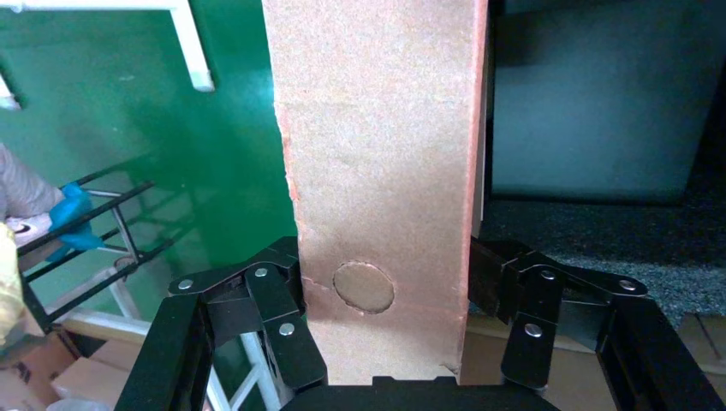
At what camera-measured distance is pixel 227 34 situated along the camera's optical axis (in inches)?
38.10

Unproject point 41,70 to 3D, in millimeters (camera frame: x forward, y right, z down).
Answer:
(1263, -1102, -477)

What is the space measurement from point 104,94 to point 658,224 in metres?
1.50

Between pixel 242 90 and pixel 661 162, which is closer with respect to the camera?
pixel 661 162

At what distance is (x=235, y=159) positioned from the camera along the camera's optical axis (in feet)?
3.90

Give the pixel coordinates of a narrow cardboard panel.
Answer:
(382, 155)

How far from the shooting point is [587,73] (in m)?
0.36

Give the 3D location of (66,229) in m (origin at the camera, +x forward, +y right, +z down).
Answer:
(1.152, -0.929, 0.062)

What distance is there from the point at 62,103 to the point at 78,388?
3.163 ft

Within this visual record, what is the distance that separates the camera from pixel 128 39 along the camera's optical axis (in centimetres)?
108.1

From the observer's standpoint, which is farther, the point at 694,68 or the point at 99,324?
the point at 99,324

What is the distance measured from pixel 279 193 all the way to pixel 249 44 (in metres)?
0.45

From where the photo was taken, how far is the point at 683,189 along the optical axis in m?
0.37

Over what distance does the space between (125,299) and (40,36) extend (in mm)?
1049

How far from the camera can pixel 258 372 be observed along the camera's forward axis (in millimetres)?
1471

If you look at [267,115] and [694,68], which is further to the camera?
[267,115]

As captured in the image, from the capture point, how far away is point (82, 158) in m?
1.44

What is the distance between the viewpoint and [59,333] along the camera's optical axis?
4.081 feet
